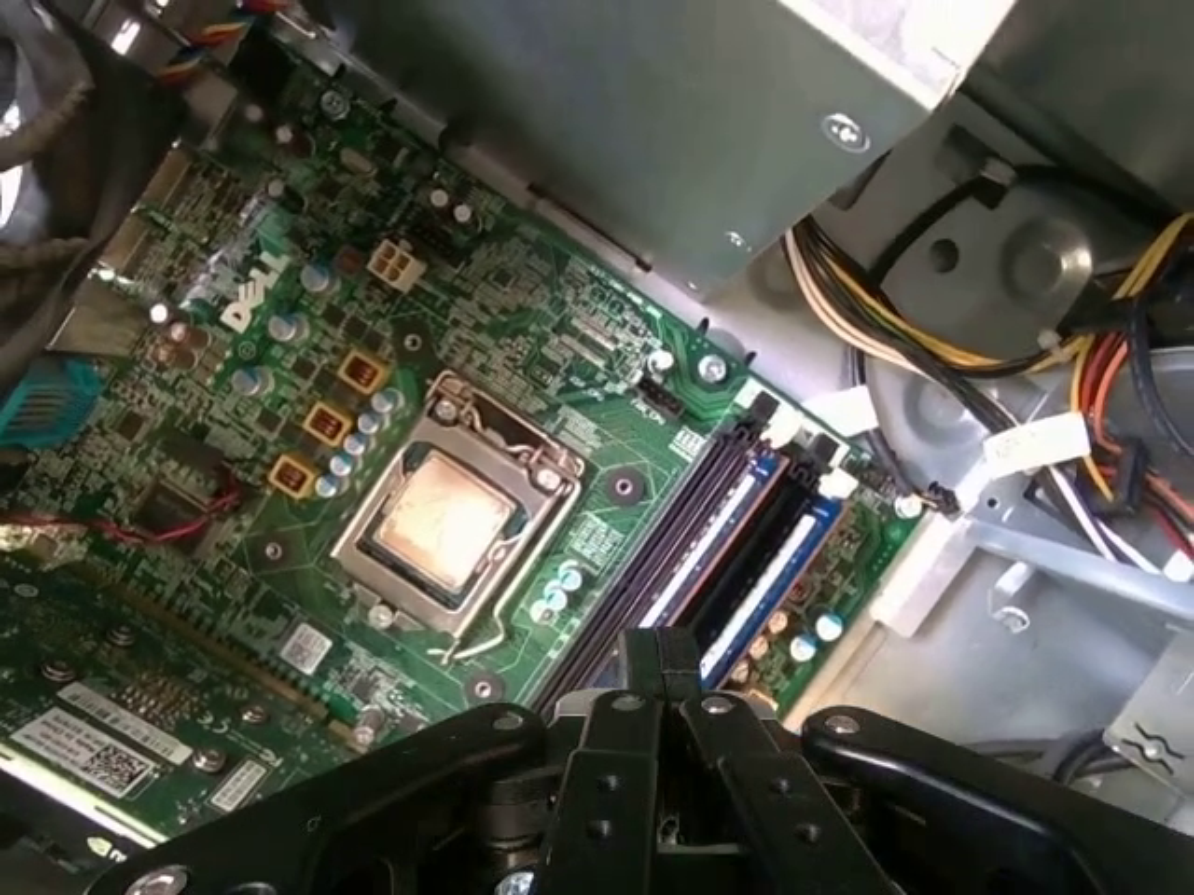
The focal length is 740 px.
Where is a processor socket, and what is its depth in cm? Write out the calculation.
Pixel: (478, 489)
Opposite edges: (398, 610), (520, 418)
Apparent size = sqrt((520 - 398)^2 + (610 - 418)^2) = 227 px
Actual size ≈ 6.7 cm
Distance from the camera = focal length * actual size / apparent size = 740 * 6.7 / 227 = 21.8 cm
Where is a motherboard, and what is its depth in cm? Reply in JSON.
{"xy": [396, 455], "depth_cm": 21.3}
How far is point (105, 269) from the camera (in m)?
0.206
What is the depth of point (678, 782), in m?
0.119
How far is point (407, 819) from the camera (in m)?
0.094
